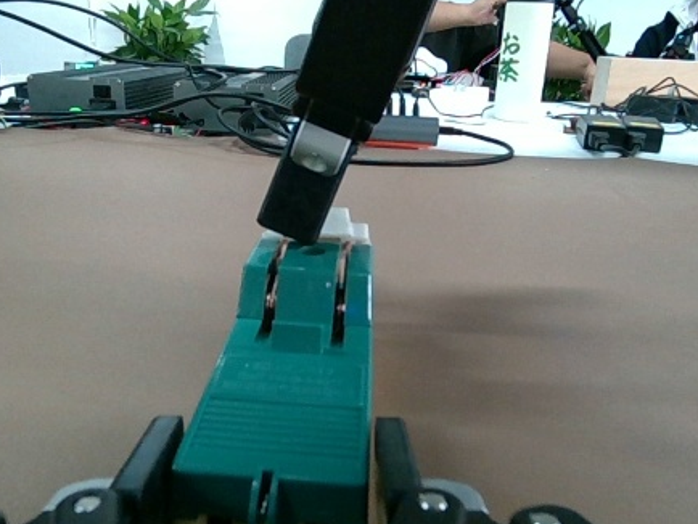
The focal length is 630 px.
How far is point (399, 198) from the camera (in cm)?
46.8
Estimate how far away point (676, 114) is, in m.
1.016
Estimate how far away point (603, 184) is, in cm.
53.9
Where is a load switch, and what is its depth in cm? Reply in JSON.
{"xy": [290, 401], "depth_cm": 15.7}
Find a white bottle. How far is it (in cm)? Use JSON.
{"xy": [521, 42], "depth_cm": 92.4}
